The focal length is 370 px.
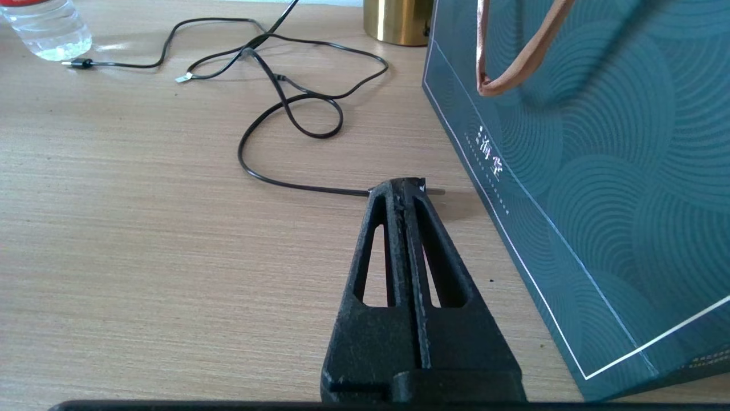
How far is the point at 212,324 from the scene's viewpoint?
22.4cm

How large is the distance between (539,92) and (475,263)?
0.119 m

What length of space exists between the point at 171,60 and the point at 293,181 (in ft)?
0.845

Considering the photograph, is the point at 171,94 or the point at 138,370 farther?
the point at 171,94

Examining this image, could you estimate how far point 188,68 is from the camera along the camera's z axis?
417 millimetres

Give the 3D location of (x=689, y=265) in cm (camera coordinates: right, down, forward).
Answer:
(12.1, 2.2, 13.5)

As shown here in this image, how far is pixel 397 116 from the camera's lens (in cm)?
35.9

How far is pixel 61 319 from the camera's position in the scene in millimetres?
227

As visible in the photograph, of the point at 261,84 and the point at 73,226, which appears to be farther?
the point at 261,84

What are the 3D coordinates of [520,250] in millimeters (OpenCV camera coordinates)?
(104, 29, 246)

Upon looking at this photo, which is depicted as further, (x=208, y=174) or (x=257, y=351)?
(x=208, y=174)

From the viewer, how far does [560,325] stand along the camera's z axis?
0.215 meters

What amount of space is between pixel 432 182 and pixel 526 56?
159 mm

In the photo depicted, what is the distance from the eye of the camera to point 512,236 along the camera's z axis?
25.3 centimetres

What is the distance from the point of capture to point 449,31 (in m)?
0.294

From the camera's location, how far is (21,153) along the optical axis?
1.091 feet

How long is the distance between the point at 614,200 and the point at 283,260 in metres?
0.196

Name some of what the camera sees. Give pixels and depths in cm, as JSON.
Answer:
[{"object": "teal bag", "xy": [599, 172], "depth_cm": 17.0}]
